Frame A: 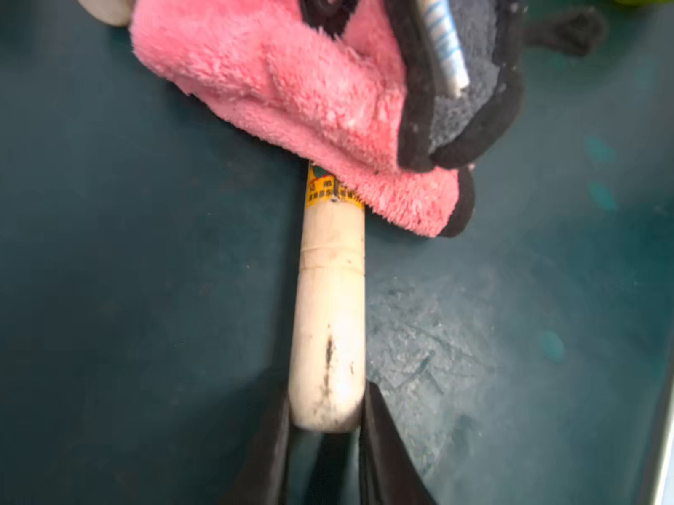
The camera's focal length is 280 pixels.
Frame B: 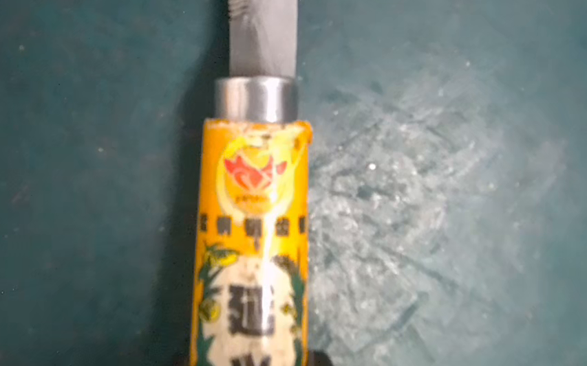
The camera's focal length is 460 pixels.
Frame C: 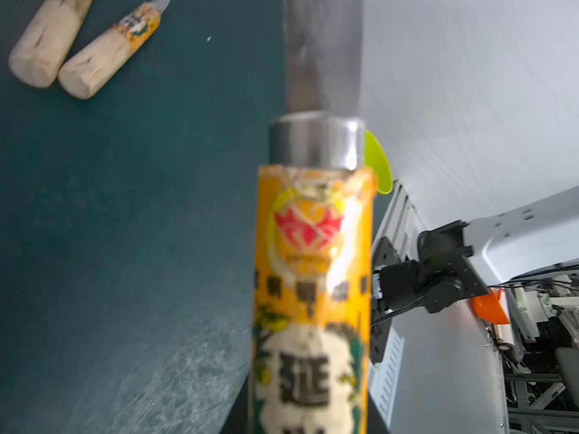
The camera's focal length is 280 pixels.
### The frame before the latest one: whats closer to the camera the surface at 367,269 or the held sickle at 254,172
the held sickle at 254,172

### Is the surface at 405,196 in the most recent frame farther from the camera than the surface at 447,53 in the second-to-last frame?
yes

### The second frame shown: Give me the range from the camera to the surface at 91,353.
95 millimetres

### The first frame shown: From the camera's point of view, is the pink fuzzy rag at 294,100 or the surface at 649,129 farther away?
the surface at 649,129

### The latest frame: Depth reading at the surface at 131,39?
241 millimetres

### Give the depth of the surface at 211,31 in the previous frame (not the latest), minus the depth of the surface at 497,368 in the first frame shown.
-21 millimetres

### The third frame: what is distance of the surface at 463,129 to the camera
522 millimetres

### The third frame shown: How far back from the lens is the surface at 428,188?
608 millimetres

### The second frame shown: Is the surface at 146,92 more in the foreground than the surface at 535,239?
yes

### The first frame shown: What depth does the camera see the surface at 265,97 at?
88 millimetres

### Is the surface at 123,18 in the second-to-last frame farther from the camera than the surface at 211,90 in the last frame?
no

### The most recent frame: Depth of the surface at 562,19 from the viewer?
396 millimetres

